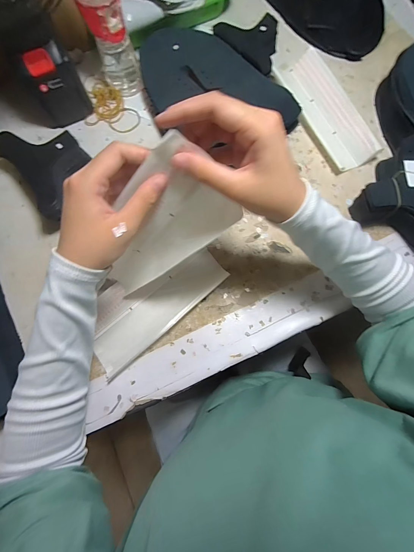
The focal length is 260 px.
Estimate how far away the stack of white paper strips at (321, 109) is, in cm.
40.7
